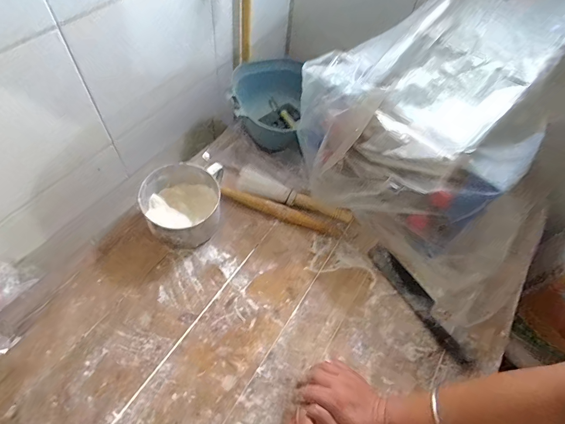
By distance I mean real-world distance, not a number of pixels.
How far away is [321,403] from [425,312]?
0.284 metres

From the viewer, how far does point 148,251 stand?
0.659 m

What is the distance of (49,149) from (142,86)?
0.246 metres

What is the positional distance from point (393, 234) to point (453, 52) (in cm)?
34.2

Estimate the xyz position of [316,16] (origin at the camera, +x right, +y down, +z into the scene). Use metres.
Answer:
(0.113, -0.648, 1.127)

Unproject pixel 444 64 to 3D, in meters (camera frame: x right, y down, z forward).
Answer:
(0.277, -0.252, 0.582)

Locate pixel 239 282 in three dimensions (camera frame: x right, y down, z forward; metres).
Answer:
(-0.081, 0.132, 0.641)

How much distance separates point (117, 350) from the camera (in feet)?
1.823

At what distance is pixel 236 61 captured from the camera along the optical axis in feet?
2.908

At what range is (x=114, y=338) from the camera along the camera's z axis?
56.6 centimetres

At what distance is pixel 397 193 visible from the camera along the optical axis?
55.8cm

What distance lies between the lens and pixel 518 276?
0.686m

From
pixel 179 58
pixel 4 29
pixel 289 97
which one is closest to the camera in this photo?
pixel 4 29

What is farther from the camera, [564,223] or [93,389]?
[564,223]

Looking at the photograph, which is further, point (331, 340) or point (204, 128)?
point (204, 128)

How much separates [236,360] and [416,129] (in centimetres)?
49.2

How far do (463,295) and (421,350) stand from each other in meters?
0.138

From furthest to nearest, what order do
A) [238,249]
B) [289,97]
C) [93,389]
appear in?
[289,97] → [238,249] → [93,389]

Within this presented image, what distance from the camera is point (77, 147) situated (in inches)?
25.17

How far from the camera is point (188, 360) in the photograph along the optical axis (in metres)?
0.553

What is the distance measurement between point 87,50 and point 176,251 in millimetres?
378

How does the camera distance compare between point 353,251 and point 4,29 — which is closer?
point 4,29

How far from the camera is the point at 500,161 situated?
0.500m
